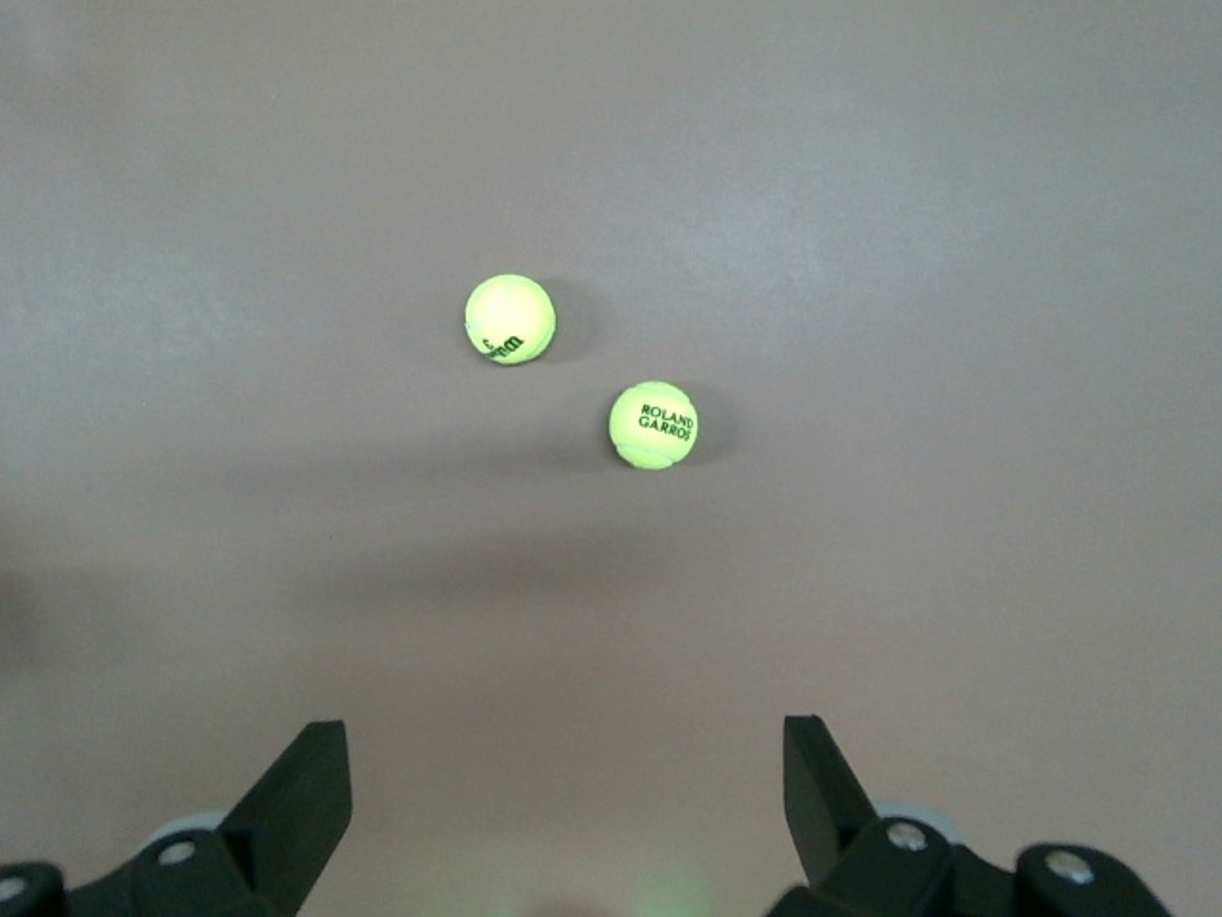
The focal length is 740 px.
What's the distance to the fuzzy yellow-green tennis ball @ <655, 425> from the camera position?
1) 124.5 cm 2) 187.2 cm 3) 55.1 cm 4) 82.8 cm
3
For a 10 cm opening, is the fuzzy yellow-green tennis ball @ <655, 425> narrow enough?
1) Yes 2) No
1
